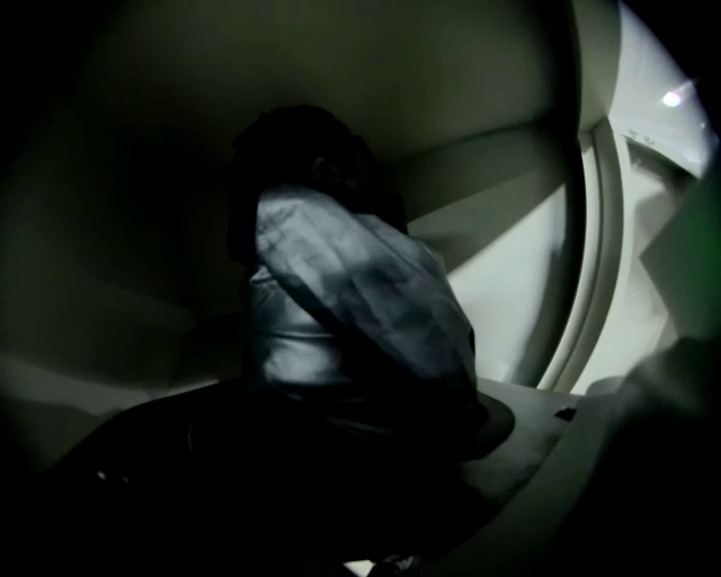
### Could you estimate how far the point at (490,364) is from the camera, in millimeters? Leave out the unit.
156

